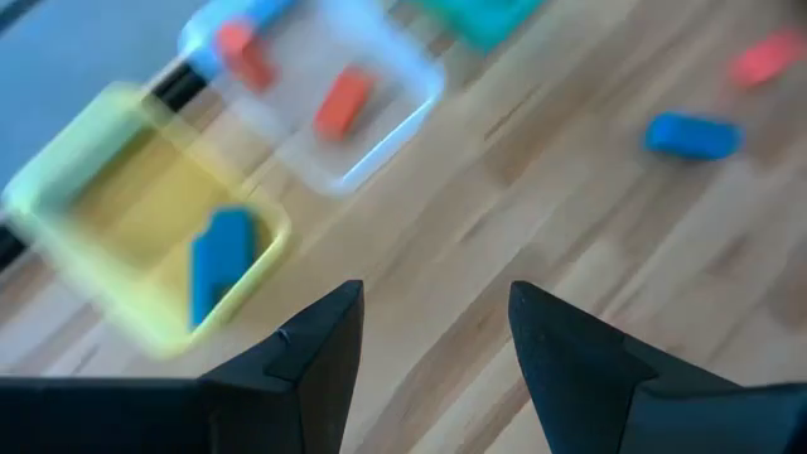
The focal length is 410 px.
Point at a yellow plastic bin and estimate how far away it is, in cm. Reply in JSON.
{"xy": [116, 196], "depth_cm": 36.2}
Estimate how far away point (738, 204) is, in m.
0.364
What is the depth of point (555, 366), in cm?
8.1
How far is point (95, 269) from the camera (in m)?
0.320
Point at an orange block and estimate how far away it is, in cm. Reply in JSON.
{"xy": [351, 90], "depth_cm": 36.4}
